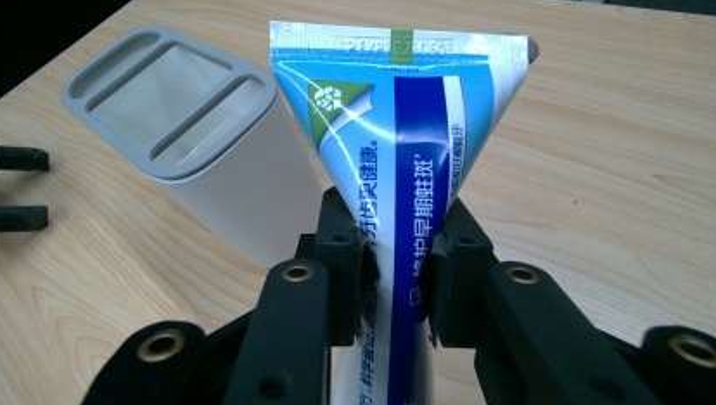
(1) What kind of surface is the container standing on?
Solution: A light wood-grain tabletop
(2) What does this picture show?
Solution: A black gripper is holding a blue and white toothpaste tube over a wooden table, with a white container with a grey top standing behind it.
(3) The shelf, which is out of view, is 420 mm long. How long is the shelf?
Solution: 420 mm
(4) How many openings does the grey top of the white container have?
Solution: Three openings
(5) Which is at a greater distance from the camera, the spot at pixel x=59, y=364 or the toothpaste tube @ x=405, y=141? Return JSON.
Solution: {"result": "spot at pixel x=59, y=364"}
